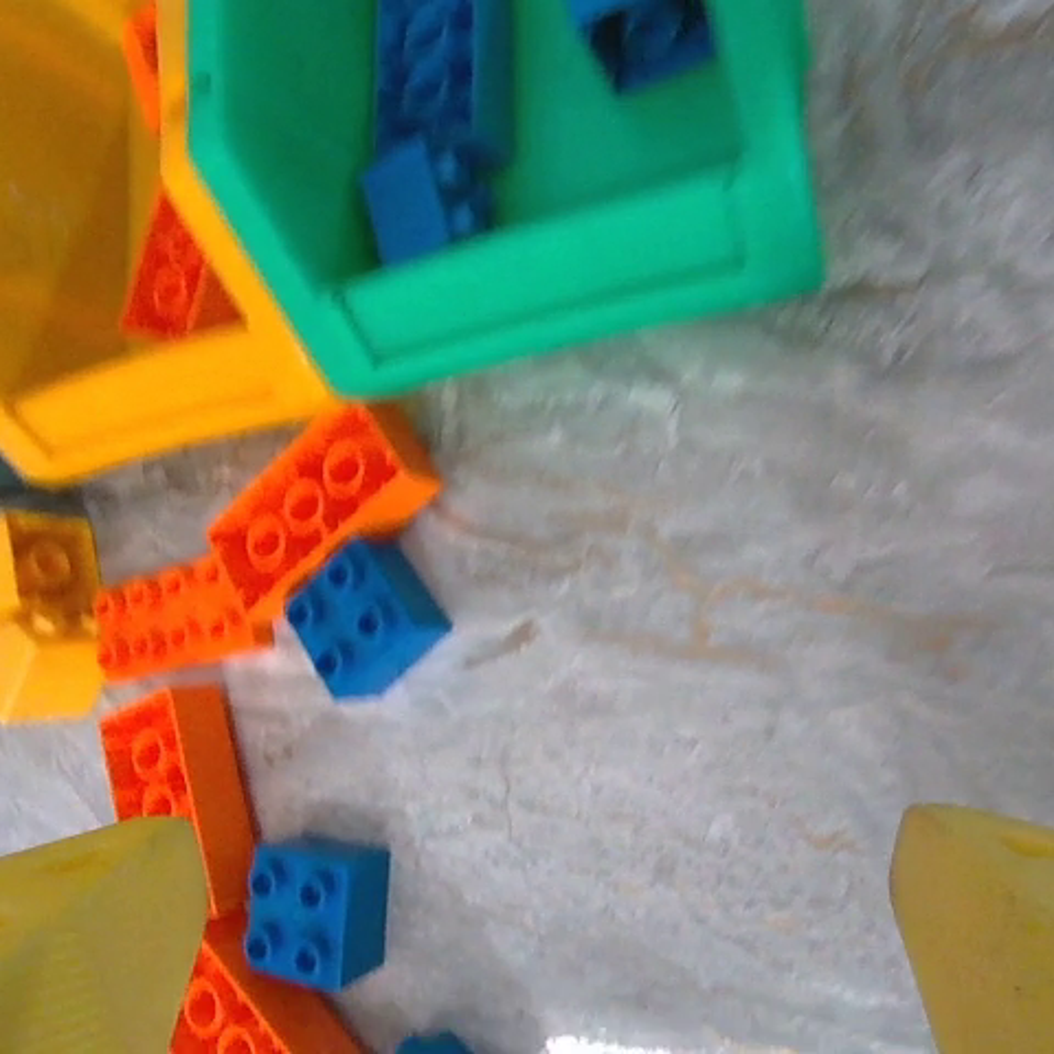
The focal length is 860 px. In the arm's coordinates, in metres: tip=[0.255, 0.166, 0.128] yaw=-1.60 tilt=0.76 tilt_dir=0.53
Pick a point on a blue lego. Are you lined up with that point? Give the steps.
Blue lego: at (319, 890)
Spot straight below the gripper: (776, 763)
Error right in the picture ≈ -0.110 m
Error up in the picture ≈ -0.031 m
Picture right, in the arm's axes = (cos(yaw), sin(yaw)) = (cos(-1.60), sin(-1.60)) = (-0.029, -1.000)
Picture up, in the arm's axes = (-sin(yaw), cos(yaw)) = (1.000, -0.029)
Move = error right × picture right + error up × picture up = -0.110 × (-0.029, -1.000) + (-0.031) × (1.000, -0.029) = (-0.028, 0.111) m
New position = tip + move = (0.255, 0.166) + (-0.028, 0.111) = (0.227, 0.277) m
Distance to move = √((-0.028)² + 0.111²) = 0.114 m
Lined up (within 0.02 m)? 0.114 ≥ 0.02, so no
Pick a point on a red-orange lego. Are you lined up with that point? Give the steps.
Red-orange lego: at (356, 477)
Spot straight below the gripper: (776, 763)
Error right in the picture ≈ -0.096 m
Error up in the picture ≈ 0.073 m
Picture right, in the arm's axes = (cos(yaw), sin(yaw)) = (cos(-1.60), sin(-1.60)) = (-0.029, -1.000)
Picture up, in the arm's axes = (-sin(yaw), cos(yaw)) = (1.000, -0.029)
Move = error right × picture right + error up × picture up = -0.096 × (-0.029, -1.000) + 0.073 × (1.000, -0.029) = (0.076, 0.094) m
New position = tip + move = (0.255, 0.166) + (0.076, 0.094) = (0.331, 0.260) m
Distance to move = √(0.076² + 0.094²) = 0.121 m
Lined up (within 0.02 m)? 0.121 ≥ 0.02, so no
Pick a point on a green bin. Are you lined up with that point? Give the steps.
Green bin: at (655, 207)
Spot straight below the gripper: (776, 763)
Error right in the picture ≈ -0.005 m
Error up in the picture ≈ 0.113 m
Picture right, in the arm's axes = (cos(yaw), sin(yaw)) = (cos(-1.60), sin(-1.60)) = (-0.029, -1.000)
Picture up, in the arm's axes = (-sin(yaw), cos(yaw)) = (1.000, -0.029)
Move = error right × picture right + error up × picture up = -0.005 × (-0.029, -1.000) + 0.113 × (1.000, -0.029) = (0.113, 0.002) m
New position = tip + move = (0.255, 0.166) + (0.113, 0.002) = (0.368, 0.168) m
Distance to move = √(0.113² + 0.002²) = 0.113 m
Lined up (within 0.02 m)? 0.113 ≥ 0.02, so no
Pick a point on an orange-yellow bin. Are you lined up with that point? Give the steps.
Orange-yellow bin: at (12, 152)
Spot straight below the gripper: (776, 763)
Error right in the picture ≈ -0.211 m
Error up in the picture ≈ 0.187 m
Picture right, in the arm's axes = (cos(yaw), sin(yaw)) = (cos(-1.60), sin(-1.60)) = (-0.029, -1.000)
Picture up, in the arm's axes = (-sin(yaw), cos(yaw)) = (1.000, -0.029)
Move = error right × picture right + error up × picture up = -0.211 × (-0.029, -1.000) + 0.187 × (1.000, -0.029) = (0.193, 0.206) m
New position = tip + move = (0.255, 0.166) + (0.193, 0.206) = (0.448, 0.372) m
Distance to move = √(0.193² + 0.206²) = 0.282 m
Lined up (within 0.02 m)? 0.282 ≥ 0.02, so no
